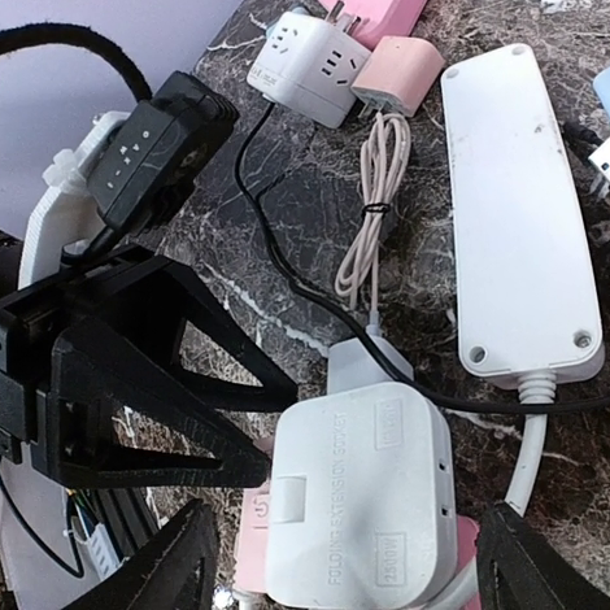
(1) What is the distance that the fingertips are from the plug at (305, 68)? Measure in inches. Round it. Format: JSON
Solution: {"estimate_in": 9}
